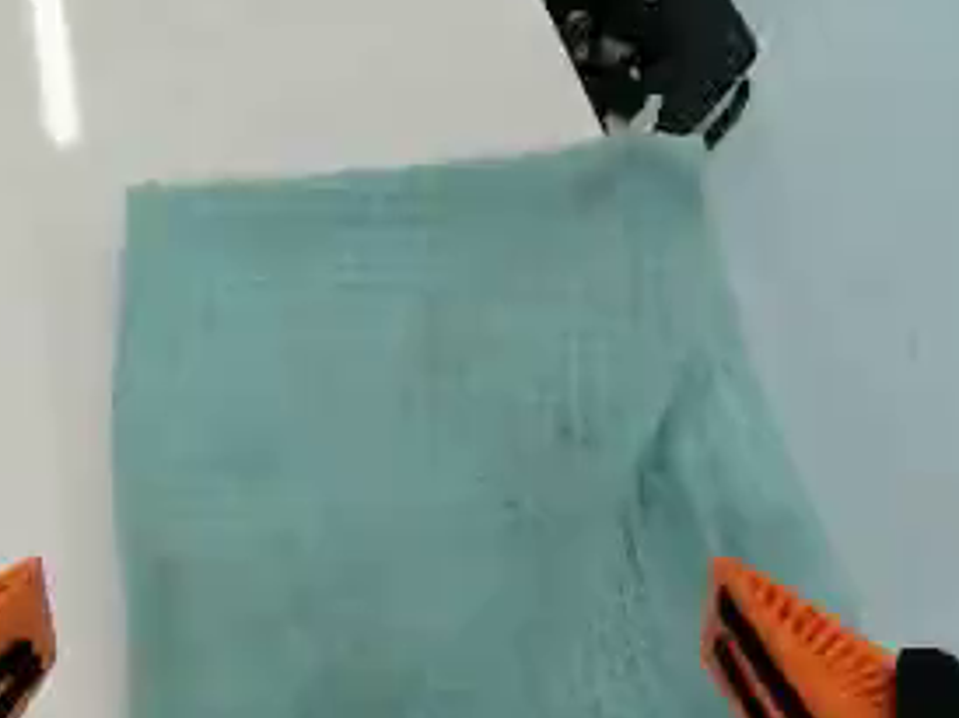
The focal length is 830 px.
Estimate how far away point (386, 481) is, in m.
0.232
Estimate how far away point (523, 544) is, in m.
0.225
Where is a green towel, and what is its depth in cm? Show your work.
Location: (449, 439)
Opposite edges: (132, 623), (830, 566)
Apparent span = sqrt((830 - 132)**2 + (623 - 566)**2) = 700 px
Physical span ~ 18.5 cm
Distance = focal length * physical span / apparent span = 830 * 18.5 / 700 = 21.9 cm
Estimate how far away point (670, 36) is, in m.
1.069
